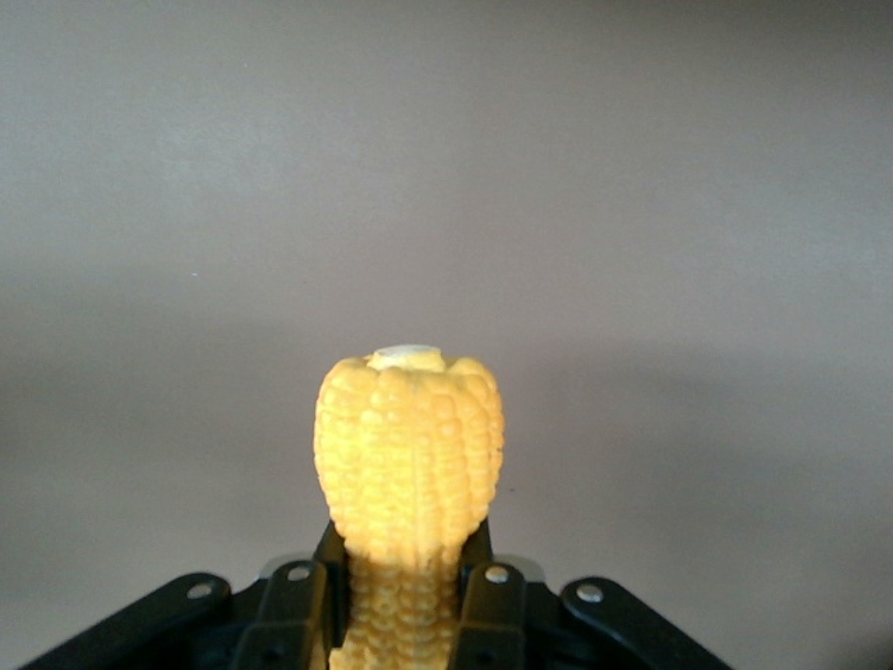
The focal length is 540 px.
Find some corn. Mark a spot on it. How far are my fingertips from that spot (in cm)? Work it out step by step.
Where the fingertips would meet: at (414, 533), depth ≈ 16.4 cm
Corn: at (408, 436), depth ≈ 12.0 cm
Forward = object depth − fingertip depth = 12.0 − 16.4 = -4.4 cm
Right of the fingertips ≈ 0.1 cm
Down from the fingertips ≈ -3.8 cm
Distance = √(forward² + right² + down²) = √((-4.4)² + 0.1² + (-3.8)²) = 5.8 cm
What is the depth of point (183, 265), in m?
0.38
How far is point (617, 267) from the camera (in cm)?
36.5
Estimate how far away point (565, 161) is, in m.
0.36
